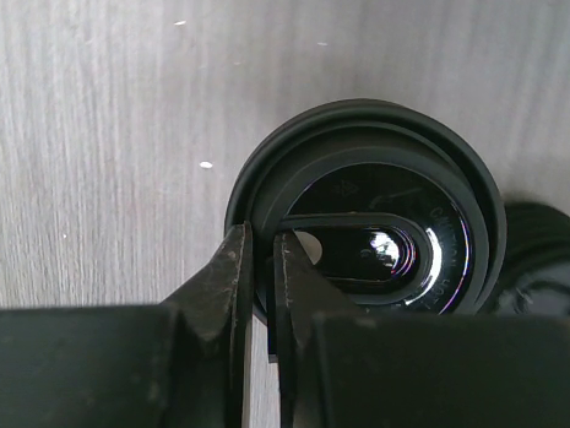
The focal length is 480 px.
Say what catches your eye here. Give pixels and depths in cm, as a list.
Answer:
- takeout coffee (372, 211): 14.4 cm

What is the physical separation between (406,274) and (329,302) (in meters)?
0.07

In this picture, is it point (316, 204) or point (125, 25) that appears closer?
point (316, 204)

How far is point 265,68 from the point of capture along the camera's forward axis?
26.4cm

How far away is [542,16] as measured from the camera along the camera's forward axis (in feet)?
0.89

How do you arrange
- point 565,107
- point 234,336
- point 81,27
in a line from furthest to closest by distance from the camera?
point 565,107
point 81,27
point 234,336

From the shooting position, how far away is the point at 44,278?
0.30 metres

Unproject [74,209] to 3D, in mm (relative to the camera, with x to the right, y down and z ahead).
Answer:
(-126, -3, 284)

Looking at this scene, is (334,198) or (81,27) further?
(81,27)

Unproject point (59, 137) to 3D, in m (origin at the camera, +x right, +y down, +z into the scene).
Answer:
(-0.128, -0.043, 0.265)

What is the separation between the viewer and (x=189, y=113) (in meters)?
0.27

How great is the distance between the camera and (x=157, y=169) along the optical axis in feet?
0.92

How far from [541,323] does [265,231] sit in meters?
0.11

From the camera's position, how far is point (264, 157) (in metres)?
0.15

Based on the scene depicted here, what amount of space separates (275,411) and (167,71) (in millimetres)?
257

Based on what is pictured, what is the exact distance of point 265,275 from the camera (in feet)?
0.46

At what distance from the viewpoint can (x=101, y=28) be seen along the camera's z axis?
245mm

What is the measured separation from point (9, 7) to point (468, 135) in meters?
0.27
